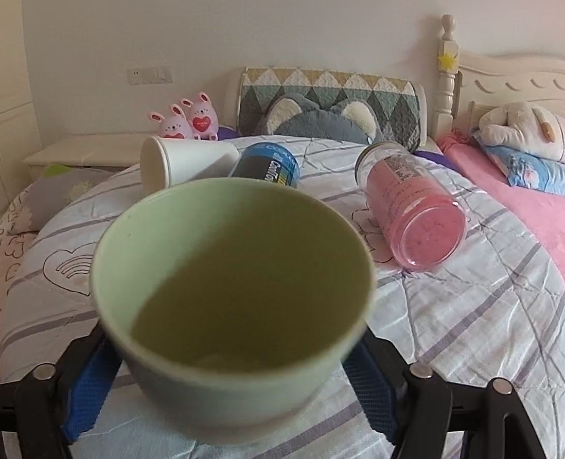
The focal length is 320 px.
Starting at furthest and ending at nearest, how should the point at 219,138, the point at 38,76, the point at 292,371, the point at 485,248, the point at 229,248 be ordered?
1. the point at 38,76
2. the point at 219,138
3. the point at 485,248
4. the point at 229,248
5. the point at 292,371

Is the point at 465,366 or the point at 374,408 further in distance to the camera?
the point at 465,366

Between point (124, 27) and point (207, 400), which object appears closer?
point (207, 400)

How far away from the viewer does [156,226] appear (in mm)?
107

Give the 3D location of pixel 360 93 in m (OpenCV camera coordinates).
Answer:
(0.297, -0.485, 1.056)

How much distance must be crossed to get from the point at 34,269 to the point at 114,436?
6.89 inches

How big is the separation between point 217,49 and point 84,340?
1.412 meters

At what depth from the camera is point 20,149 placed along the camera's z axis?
144.8cm

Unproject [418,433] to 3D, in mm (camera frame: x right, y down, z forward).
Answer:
(33, 45, 57)

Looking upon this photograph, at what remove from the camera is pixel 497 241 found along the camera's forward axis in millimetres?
281

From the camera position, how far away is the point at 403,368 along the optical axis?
8.0 cm

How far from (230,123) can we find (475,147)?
996mm

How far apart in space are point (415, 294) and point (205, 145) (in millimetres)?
241

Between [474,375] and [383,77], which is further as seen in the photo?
[383,77]

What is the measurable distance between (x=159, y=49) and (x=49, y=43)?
0.807 meters

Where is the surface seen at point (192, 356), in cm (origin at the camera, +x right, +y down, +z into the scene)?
(-4.2, 6.3, 14.2)

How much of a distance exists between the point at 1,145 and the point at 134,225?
2056mm

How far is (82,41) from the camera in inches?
48.85

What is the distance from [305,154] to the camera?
1.522 ft

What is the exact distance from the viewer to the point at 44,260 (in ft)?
0.717

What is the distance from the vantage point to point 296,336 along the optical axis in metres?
0.130

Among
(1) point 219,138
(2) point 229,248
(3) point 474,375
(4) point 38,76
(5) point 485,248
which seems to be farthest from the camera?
(4) point 38,76

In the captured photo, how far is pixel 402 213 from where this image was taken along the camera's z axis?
0.730ft
